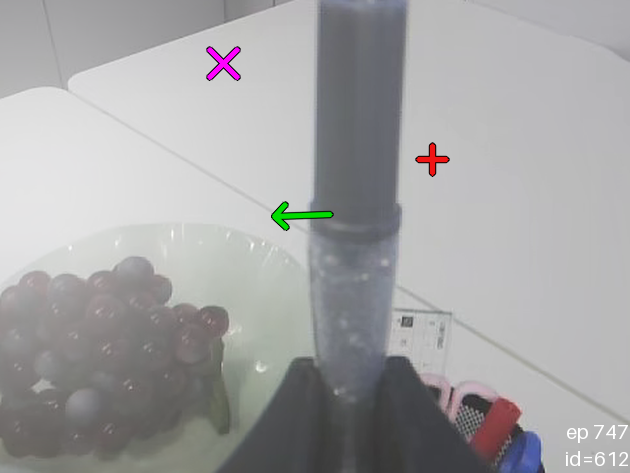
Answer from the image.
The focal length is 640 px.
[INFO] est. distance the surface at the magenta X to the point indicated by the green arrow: 31 centimeters
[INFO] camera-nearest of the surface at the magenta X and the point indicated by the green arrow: the point indicated by the green arrow
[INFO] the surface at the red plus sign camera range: 65 centimeters
